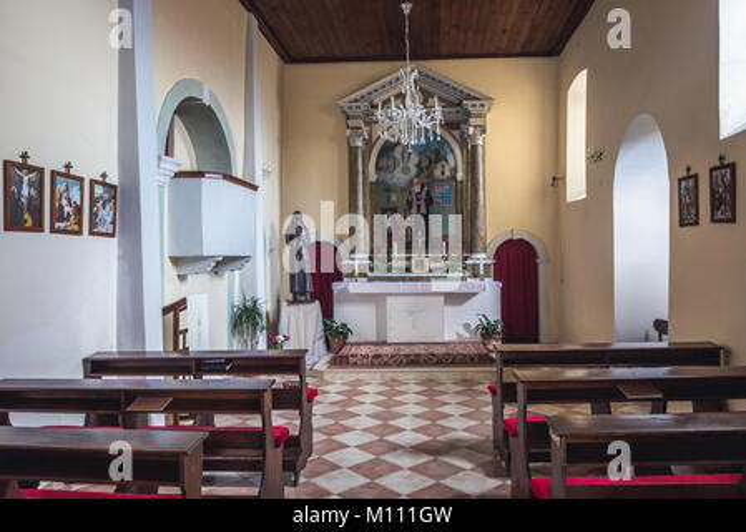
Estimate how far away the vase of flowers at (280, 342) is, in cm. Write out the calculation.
Edge pixels: (267, 340), (289, 340)
True size: about 30.7 cm
Size in pixels = 289 - 267 = 22 px
Focal length: about 550 px
Depth = focal length * true size / size in pixels = 550 * 30.7 / 22 = 767.5 cm
